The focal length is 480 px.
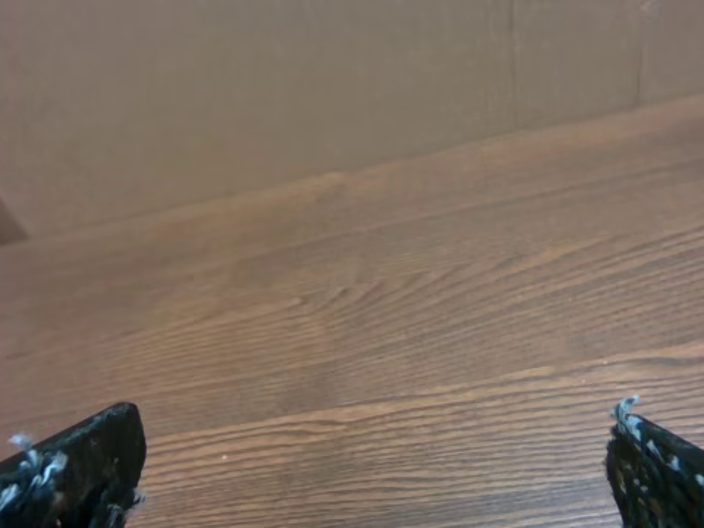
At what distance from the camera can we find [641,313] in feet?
0.961

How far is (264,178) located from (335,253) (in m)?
0.225

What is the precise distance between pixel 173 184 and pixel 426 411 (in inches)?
19.15

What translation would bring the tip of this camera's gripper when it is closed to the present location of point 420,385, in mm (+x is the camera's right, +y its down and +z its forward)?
(37, 41, 200)

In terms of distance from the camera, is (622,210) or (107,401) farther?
(622,210)

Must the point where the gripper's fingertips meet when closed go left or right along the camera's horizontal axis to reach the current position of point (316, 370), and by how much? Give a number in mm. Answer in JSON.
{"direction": "left", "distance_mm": 29}

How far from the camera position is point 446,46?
52.9cm

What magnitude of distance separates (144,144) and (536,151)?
46.8 cm

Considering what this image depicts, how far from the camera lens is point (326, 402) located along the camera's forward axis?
0.993 feet

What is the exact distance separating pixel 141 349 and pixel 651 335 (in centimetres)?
37.6

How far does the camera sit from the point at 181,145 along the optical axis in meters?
0.602

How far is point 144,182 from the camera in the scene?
0.632 m

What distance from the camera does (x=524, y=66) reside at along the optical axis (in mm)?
538

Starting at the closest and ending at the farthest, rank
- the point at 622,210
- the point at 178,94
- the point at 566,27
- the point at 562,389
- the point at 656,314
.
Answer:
the point at 562,389, the point at 656,314, the point at 622,210, the point at 566,27, the point at 178,94

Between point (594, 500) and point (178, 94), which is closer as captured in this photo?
point (594, 500)

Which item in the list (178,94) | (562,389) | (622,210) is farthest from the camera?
(178,94)

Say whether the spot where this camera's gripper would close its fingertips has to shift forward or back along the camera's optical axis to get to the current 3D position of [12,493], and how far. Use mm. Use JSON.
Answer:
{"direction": "back", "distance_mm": 30}

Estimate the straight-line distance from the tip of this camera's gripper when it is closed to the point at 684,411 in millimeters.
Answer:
220

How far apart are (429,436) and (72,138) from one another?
0.571 m

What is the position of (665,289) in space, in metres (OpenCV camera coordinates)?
(0.209, 0.017, 0.304)

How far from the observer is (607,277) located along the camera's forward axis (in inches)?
12.88

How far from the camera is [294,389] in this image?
0.320m

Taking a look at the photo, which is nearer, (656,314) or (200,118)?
(656,314)

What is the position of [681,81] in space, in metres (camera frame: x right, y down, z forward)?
(0.393, -0.218, 0.539)

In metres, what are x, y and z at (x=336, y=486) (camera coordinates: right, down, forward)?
(-0.008, 0.119, 0.254)

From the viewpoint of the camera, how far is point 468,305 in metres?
0.341

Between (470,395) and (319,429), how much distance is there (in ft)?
0.304
